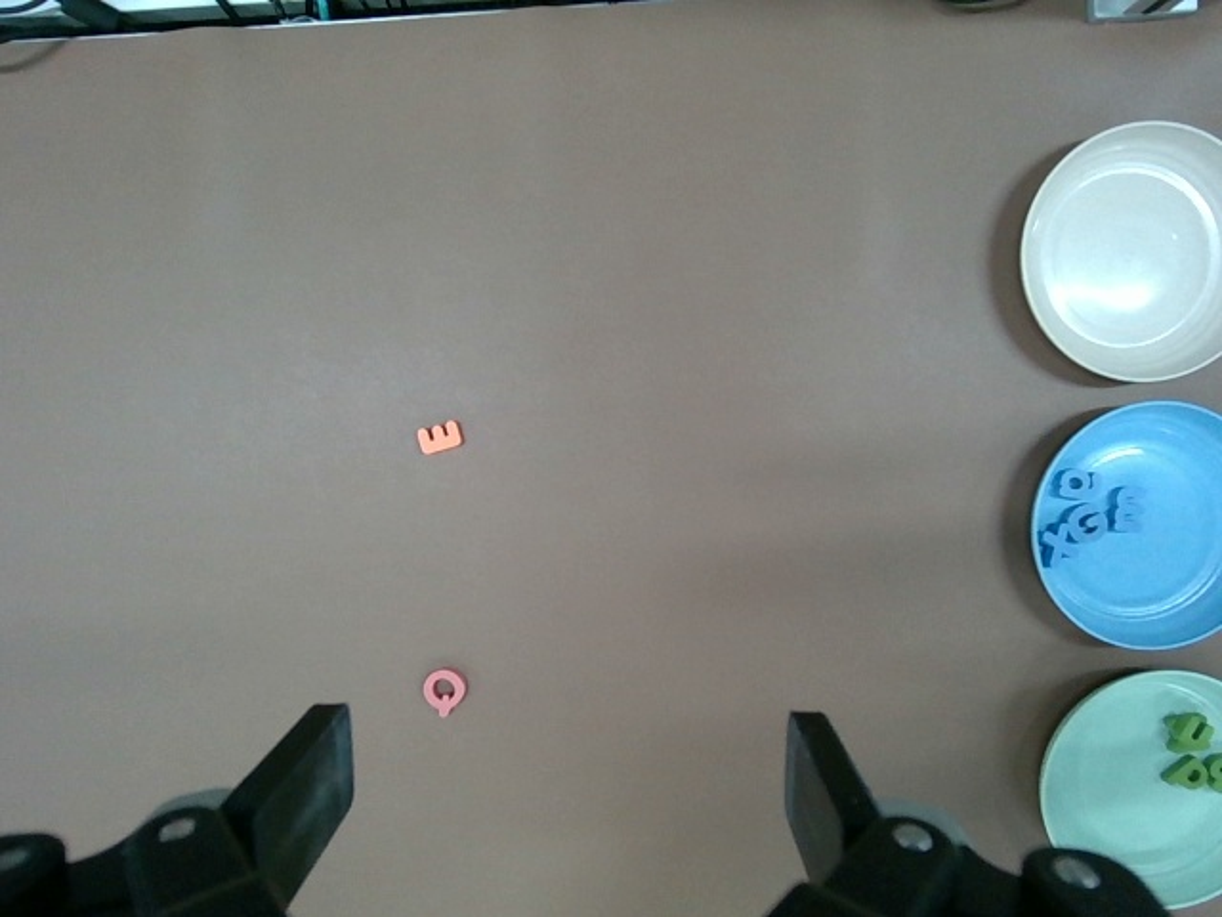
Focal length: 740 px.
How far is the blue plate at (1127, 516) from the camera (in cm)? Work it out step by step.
Physical size ~ 19.0 cm
Opposite edges: (1126, 407), (1126, 646)
Size in the image = 646 - 407 = 239 px
Depth = focal length * physical size / size in the image = 740 * 19.0 / 239 = 58.8 cm
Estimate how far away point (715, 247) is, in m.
0.58
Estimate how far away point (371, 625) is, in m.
0.60
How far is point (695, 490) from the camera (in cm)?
59.5
